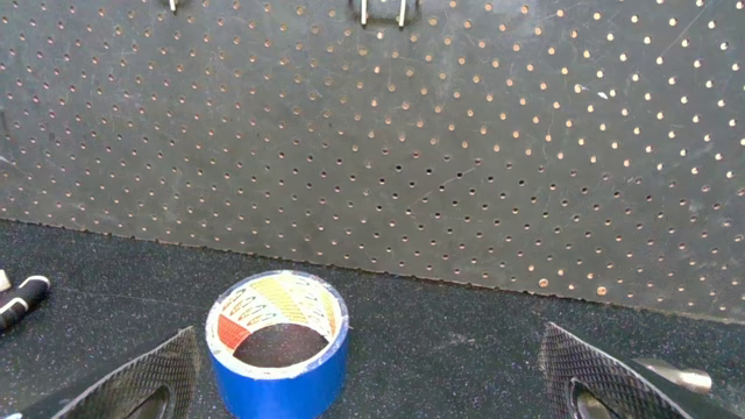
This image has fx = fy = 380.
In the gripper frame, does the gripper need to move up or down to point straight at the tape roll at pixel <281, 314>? down
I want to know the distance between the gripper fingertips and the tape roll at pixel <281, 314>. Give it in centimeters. about 22.2 cm
